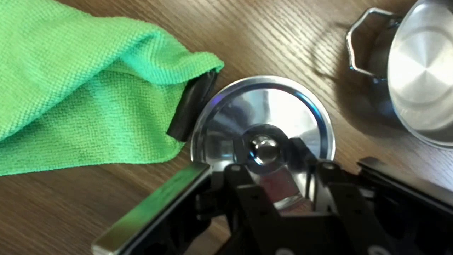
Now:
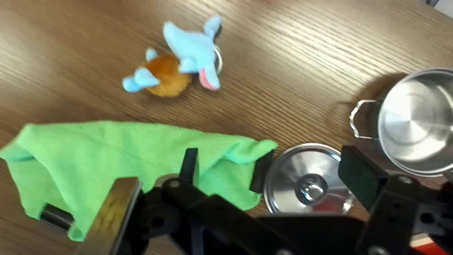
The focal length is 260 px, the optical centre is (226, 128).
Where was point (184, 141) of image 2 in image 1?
[60, 22]
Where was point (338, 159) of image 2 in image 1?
[314, 110]
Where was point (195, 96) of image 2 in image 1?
out of view
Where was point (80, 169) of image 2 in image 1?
out of view
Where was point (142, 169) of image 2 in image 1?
out of view
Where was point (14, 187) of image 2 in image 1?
out of view
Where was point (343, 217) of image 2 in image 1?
on the gripper
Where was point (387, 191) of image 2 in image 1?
on the gripper
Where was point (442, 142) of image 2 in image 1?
out of view
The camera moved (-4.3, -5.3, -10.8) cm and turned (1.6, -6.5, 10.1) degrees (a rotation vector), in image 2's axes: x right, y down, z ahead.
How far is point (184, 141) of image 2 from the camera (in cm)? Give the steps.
Same point in image 1: (60, 22)
Lens distortion: small
With the camera's turn undone = (60, 22) rotated by (-1.6, 6.5, -10.1) degrees = (86, 63)
Shift in x = 86 - 184 = -98 px
Pixels from centre = 86 - 226 = -140 px
Depth = (focal length * move right - pixels from centre * move ahead) / shift = (260 * (-4.3) - (-140) * (-10.8)) / (-98) = (-1118 - 1512) / (-98) = -2630 / (-98) = 26.8 cm
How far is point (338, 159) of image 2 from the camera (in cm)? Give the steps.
Same point in image 1: (314, 110)
Lens distortion: small
With the camera's turn undone = (314, 110) rotated by (-1.6, 6.5, -10.1) degrees = (344, 98)
Shift in y = 98 - 159 = -61 px
Pixels from centre = 98 - 128 = -30 px
Depth = (focal length * move down - pixels from centre * move ahead) / shift = (260 * (-5.3) - (-30) * (-10.8)) / (-61) = (-1378 - 324) / (-61) = -1702 / (-61) = 27.9 cm
